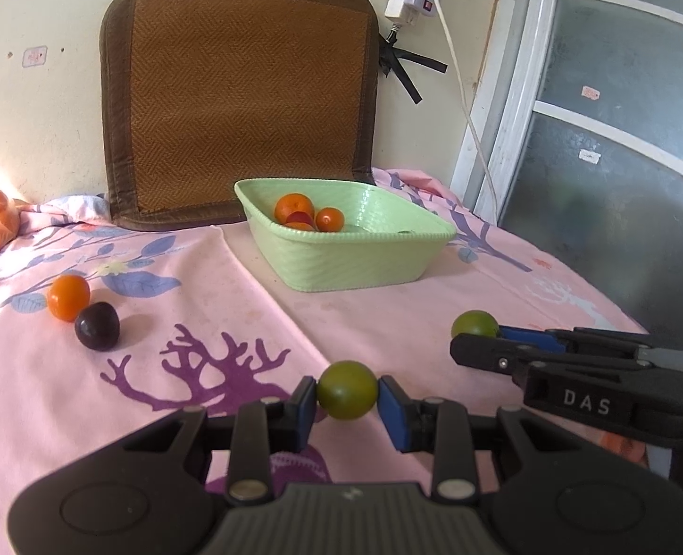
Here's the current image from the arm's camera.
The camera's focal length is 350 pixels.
What's the distance to the red fruit @ column 302, row 218 from the camera position? Measure in millimetres. No need to be exact. Tell me briefly.
332 mm.
What's the distance to the green fruit @ column 347, row 390 from the camera position? Measure in millimetres. No need to be exact. Tell me briefly.
140 mm.
What's the distance to pixel column 228, row 212 from the camera position? Measure in millimetres. No need to be exact. Tell me briefly.
392 mm.
What's the distance to the brown woven cushion @ column 244, row 96 from the camera position? Measure in millimetres. No need to be exact. Tell me briefly.
399 mm.
What's the distance to the dark plum @ column 96, row 327 from the camera position? Measure in millimetres. No need to be exact. Tell me briefly.
163 mm.
What's the distance to the light green basket @ column 357, row 261 from the camera position? Measure in millimetres. No need to be exact. Tell me briefly.
261 mm.
Which object has the greater depth, pixel column 138, row 420 or pixel column 445, row 198? Answer in a sentence.
I think pixel column 445, row 198.
Distance of the brown woven cushion @ column 244, row 96 relative to the dark plum @ column 96, row 327? Measure in millimetres. No need to be exact. Tell me briefly.
Straight line: 351 mm.
